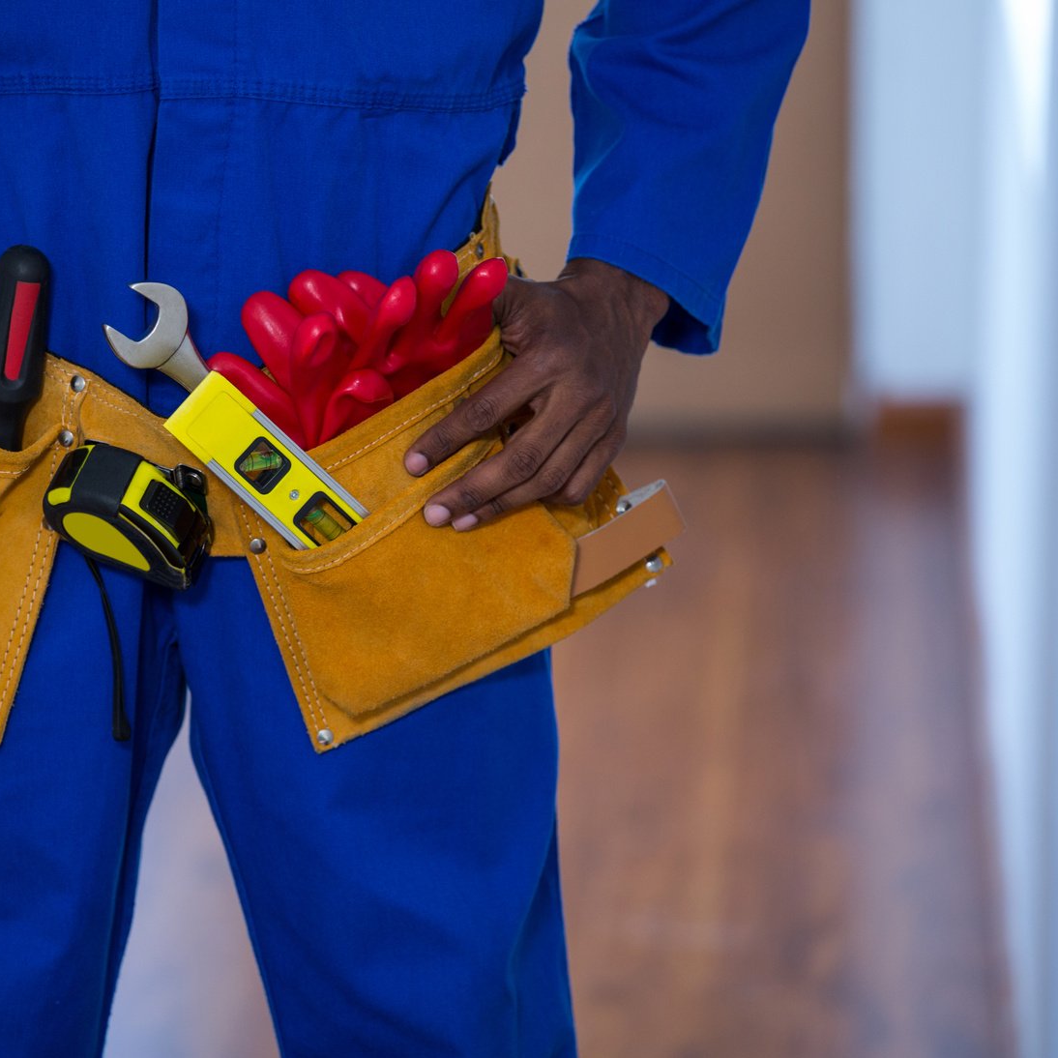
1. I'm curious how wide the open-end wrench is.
0.04m
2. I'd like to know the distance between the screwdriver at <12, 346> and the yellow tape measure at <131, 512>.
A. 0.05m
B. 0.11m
B. 0.11m
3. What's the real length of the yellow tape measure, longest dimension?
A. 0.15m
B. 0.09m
B. 0.09m
